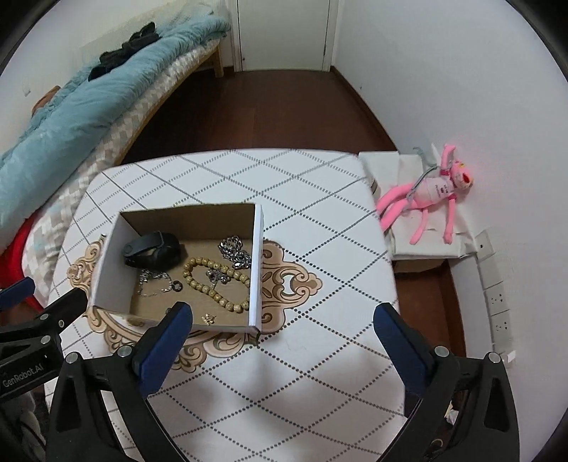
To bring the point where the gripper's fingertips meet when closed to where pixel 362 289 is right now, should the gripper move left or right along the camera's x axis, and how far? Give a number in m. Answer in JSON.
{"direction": "right", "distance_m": 0.092}

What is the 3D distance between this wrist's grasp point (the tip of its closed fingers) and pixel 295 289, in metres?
0.11

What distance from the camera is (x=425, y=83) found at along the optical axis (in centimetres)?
55.7

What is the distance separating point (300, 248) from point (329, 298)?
6.9cm

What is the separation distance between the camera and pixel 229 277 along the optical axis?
0.24 metres

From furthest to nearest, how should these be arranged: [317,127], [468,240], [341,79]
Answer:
[341,79], [317,127], [468,240]

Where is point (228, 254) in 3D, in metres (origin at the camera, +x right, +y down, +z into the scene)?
(-0.062, 0.015, 0.250)

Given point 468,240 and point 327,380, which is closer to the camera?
point 327,380

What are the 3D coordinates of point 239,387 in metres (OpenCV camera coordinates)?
(-0.044, 0.150, 0.187)

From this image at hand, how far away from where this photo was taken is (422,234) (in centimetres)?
55.4

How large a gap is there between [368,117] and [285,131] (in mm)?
565

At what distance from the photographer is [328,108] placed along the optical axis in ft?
3.98

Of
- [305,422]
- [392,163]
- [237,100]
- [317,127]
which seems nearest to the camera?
[305,422]

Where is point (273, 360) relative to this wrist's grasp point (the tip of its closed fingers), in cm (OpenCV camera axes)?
(-1.0, 8.5, 7.3)

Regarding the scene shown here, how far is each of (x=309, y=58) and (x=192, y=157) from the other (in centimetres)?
196.3

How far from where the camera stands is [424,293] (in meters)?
0.66

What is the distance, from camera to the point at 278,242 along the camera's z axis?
0.27 metres

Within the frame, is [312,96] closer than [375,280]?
No

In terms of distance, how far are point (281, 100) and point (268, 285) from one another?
1.42 m

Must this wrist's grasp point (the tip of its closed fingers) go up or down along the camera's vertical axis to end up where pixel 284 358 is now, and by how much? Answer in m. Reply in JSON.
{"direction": "down", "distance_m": 0.083}

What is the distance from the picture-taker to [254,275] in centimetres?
17.2

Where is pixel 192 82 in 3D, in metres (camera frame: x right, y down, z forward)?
(-0.810, -1.440, 1.478)

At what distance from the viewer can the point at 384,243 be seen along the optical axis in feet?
0.88

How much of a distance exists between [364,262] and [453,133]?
0.67m

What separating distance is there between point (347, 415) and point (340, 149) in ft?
3.56

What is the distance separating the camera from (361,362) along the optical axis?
0.653 ft

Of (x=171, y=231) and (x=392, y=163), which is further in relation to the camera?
(x=392, y=163)
